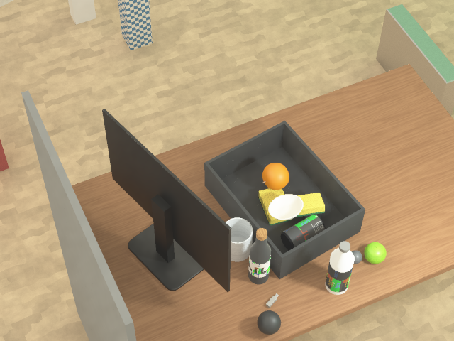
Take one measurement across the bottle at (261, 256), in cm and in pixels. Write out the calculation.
Real size ~ 5.5 cm
Edge pixels: (250, 255), (269, 257)
Size in the image = sqrt((269 - 250)**2 + (257 - 255)**2) = 19 px
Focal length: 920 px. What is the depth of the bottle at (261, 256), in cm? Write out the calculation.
Depth = focal length * real size / size in the image = 920 * 5.5 / 19 = 266.3 cm
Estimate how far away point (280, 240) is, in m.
2.741
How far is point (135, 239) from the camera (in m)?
2.729
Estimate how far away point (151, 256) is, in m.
2.696
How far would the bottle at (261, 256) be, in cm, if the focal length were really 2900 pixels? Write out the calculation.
Depth = focal length * real size / size in the image = 2900 * 5.5 / 19 = 839.5 cm
